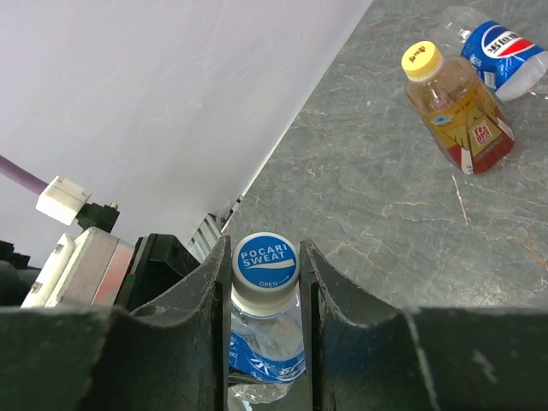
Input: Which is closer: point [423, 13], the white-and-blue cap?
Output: white-and-blue cap
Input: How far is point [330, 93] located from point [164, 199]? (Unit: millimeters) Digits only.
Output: 407
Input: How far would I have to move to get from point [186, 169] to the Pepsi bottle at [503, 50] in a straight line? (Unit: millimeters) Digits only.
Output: 567
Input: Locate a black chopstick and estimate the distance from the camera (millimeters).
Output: not found
